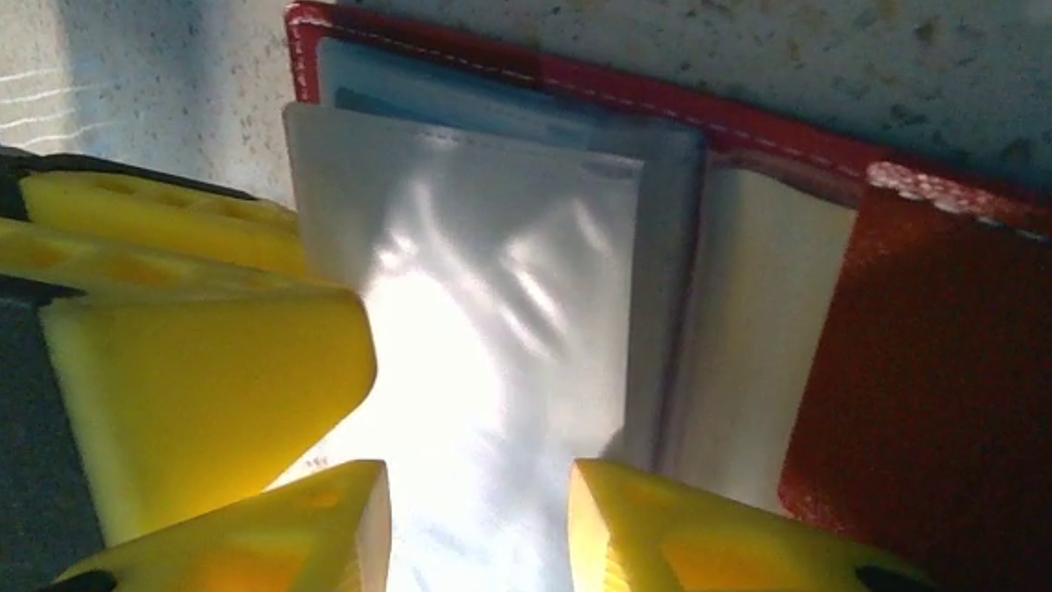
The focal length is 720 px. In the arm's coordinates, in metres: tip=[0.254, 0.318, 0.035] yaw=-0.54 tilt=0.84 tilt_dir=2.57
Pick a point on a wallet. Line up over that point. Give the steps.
Wallet: pixel (863, 387)
Going straight down, the gripper lands at: (554, 443)
Offset right in the image ≈ 0.035 m
Offset up in the image ≈ 0.027 m
Image right, in the arm's axes = (cos(yaw), sin(yaw)) = (cos(-0.54), sin(-0.54)) = (0.858, -0.514)
Image up, in the arm's axes = (-sin(yaw), cos(yaw)) = (0.514, 0.858)
Move = offset right × image right + offset up × image up = 0.035 × (0.858, -0.514) + 0.027 × (0.514, 0.858) = (0.044, 0.005) m
New position = tip + move = (0.254, 0.318) + (0.044, 0.005) = (0.298, 0.323) m
Distance to move = √(0.044² + 0.005²) = 0.044 m
Lined up already (within 0.02 m)? 0.044 ≥ 0.02, so no
